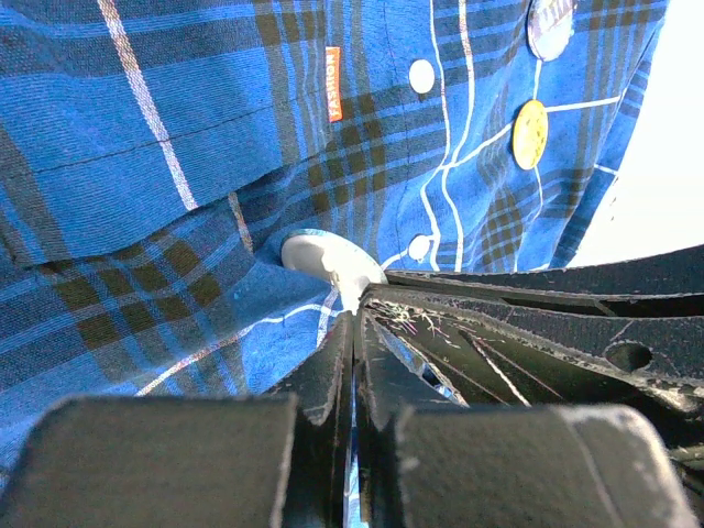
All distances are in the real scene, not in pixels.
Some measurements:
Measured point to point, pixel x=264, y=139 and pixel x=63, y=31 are 5.5 centimeters apart.
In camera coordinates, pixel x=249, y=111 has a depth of 12.7 centimeters.
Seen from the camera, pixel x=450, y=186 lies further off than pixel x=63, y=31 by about 14.8 centimeters.
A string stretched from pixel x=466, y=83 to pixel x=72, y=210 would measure 17.2 centimeters.
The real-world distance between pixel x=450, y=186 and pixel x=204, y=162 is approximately 15.3 centimeters.
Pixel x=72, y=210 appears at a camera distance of 10.0 centimeters.
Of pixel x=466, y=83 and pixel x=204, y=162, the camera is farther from pixel x=466, y=83.
